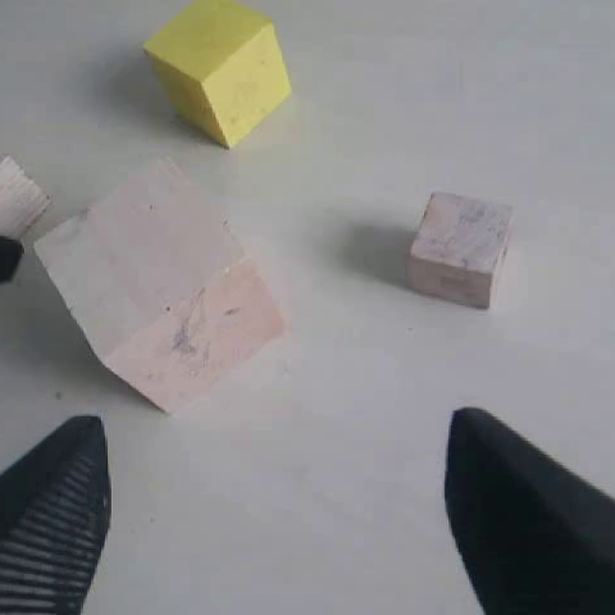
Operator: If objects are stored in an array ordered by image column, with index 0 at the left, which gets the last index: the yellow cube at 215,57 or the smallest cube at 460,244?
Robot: the smallest cube
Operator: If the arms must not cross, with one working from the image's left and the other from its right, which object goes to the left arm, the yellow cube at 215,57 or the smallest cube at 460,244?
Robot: the yellow cube
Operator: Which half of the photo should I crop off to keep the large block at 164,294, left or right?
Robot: right
